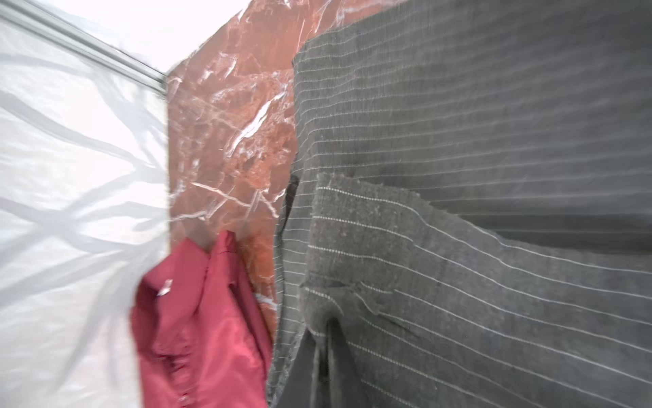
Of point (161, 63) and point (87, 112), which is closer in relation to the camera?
point (87, 112)

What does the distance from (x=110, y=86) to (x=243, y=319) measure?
0.496m

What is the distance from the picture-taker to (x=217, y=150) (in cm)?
36.0

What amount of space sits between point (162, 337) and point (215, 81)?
1.182 ft

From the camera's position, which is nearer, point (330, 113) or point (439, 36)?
point (439, 36)

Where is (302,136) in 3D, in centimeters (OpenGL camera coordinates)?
(-2.5, 6.7, -24.6)

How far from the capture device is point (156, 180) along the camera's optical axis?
1.587 ft

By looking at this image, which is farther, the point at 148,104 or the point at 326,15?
the point at 148,104

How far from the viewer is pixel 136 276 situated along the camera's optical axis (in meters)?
0.425

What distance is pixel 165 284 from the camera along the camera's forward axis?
35.9 cm

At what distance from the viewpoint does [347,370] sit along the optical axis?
6.7 centimetres

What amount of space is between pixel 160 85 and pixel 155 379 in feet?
1.706

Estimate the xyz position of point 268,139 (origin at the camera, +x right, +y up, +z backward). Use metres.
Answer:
(-0.077, 0.080, -0.308)

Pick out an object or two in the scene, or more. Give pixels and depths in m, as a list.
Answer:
- striped shirt (458, 141): 0.157 m

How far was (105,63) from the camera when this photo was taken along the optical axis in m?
0.428

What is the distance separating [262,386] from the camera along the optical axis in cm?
25.1

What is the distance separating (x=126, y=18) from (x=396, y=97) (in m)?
0.490

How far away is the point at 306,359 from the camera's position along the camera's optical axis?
0.234 ft
